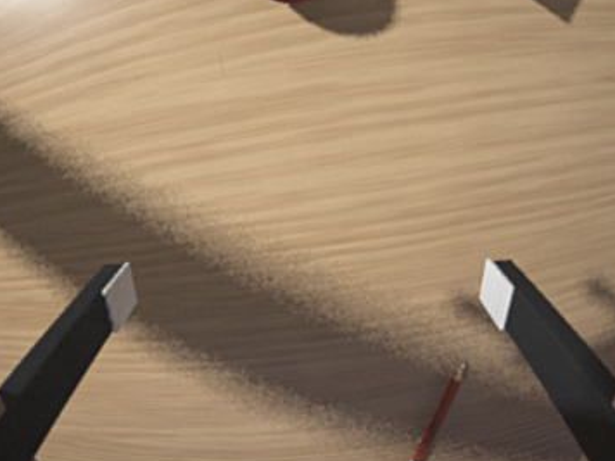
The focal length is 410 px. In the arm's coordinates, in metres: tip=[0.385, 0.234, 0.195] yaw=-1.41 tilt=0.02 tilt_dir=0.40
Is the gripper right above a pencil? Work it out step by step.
Pencil: pixel (437, 418)
Going straight down, the gripper lands at: (308, 166)
Gap right in the image ≈ 0.095 m
Gap up in the image ≈ -0.189 m
Image right, in the arm's axes = (cos(yaw), sin(yaw)) = (cos(-1.41), sin(-1.41)) = (0.160, -0.987)
Image up, in the arm's axes = (-sin(yaw), cos(yaw)) = (0.987, 0.160)
Move = gap right * image right + gap up * image up = 0.095 * (0.160, -0.987) + (-0.189) * (0.987, 0.160) = (-0.171, -0.124) m
Target = tip + move = (0.385, 0.234) + (-0.171, -0.124) = (0.214, 0.110) m
Length of the move = sqrt((-0.171)^2 + (-0.124)^2) = 0.211 m
Lined up (within 0.02 m)? 0.211 >= 0.02, so no
